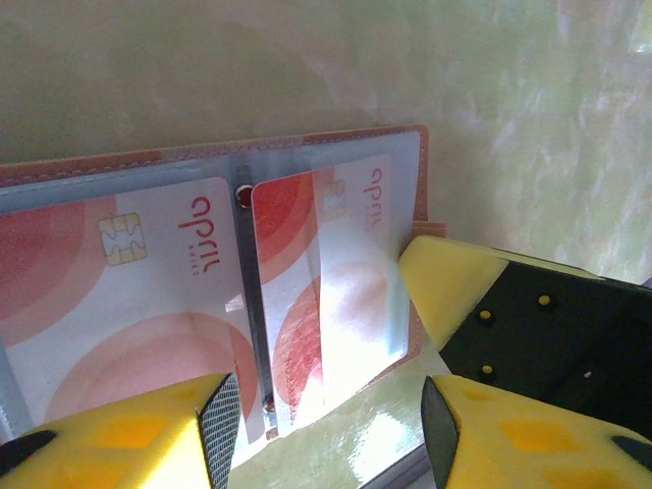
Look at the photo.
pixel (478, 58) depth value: 17.2 cm
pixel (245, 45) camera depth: 10.9 cm
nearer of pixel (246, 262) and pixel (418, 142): pixel (246, 262)
